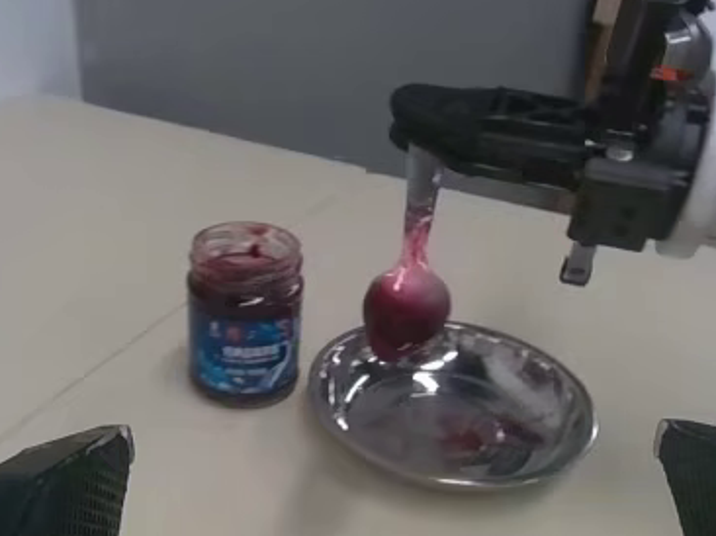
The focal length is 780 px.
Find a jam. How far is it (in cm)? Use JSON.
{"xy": [245, 284], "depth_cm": 34.6}
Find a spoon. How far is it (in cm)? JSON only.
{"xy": [405, 308], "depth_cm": 27.7}
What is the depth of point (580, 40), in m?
0.73
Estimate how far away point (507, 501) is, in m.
0.35
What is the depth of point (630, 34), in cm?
24.5
